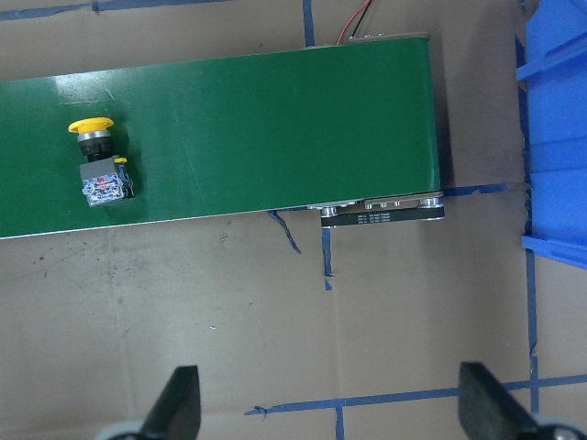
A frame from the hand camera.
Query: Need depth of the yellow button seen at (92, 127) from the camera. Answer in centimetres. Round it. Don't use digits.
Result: Forty centimetres
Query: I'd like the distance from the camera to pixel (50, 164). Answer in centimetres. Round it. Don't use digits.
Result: Forty-two centimetres
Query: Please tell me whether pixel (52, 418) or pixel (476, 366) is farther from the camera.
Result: Pixel (52, 418)
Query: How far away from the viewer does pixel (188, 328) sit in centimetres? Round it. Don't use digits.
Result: Fifty centimetres
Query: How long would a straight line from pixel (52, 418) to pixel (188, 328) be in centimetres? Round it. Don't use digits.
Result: Twenty centimetres
